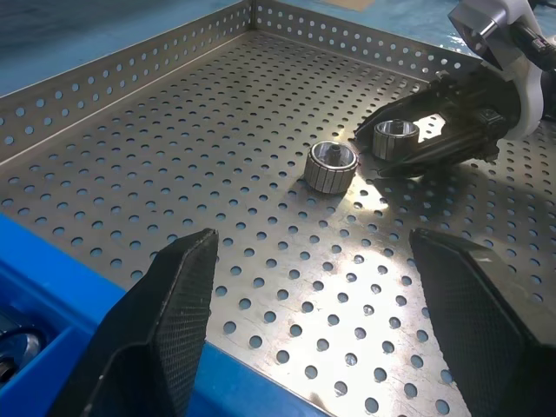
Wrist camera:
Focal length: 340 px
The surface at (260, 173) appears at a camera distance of 25.5 cm.
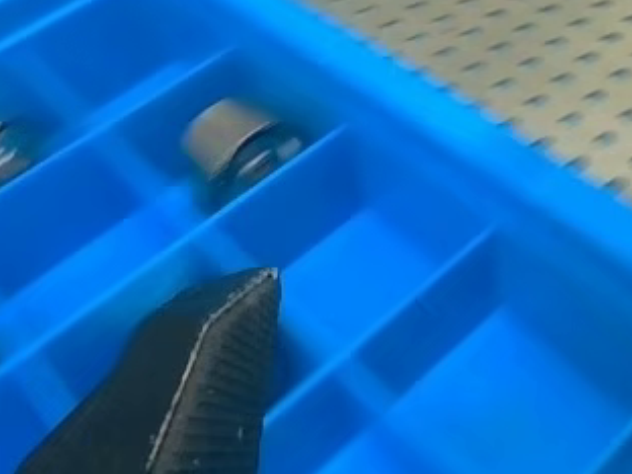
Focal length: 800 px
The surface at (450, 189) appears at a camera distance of 18.8 cm.
